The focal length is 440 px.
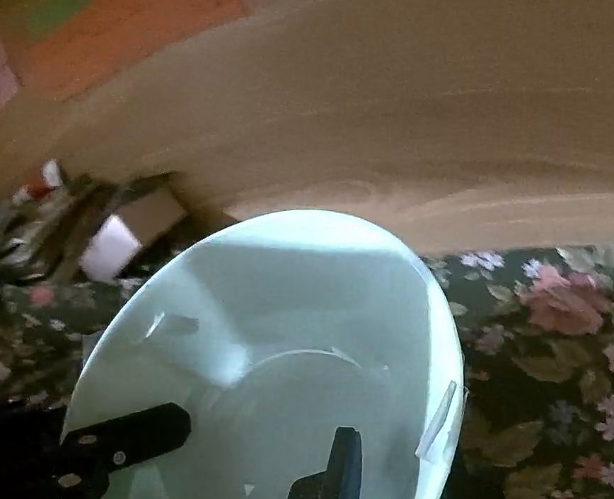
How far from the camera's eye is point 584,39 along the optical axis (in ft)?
0.644

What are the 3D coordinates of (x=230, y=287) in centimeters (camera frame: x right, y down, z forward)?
(-3.1, 1.4, 17.4)

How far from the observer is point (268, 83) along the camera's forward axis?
28.2 cm

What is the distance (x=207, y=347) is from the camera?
0.178 metres

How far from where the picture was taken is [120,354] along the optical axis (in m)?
0.166

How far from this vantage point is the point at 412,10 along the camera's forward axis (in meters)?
0.224

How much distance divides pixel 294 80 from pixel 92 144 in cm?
20.0

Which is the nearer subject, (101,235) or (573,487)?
(573,487)

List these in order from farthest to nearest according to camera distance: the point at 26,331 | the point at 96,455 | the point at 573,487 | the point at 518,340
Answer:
the point at 26,331
the point at 518,340
the point at 573,487
the point at 96,455

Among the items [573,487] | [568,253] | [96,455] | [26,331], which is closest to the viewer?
[96,455]

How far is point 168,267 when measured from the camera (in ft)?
0.563

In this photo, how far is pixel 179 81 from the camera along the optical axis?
0.973 ft

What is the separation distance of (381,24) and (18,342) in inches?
14.26

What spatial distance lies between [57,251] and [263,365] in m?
0.248

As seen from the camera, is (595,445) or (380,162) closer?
(595,445)

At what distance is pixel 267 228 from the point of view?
162 millimetres

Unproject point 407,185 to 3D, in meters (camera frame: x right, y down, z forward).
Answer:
(0.069, -0.046, 0.300)

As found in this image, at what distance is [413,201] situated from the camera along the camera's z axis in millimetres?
307

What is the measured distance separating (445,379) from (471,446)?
0.414 ft

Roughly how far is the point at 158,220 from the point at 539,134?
0.281m

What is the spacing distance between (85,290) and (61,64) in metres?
0.192

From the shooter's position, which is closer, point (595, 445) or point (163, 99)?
point (595, 445)

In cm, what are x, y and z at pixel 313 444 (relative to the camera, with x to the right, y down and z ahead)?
(0.1, 6.7, 14.1)
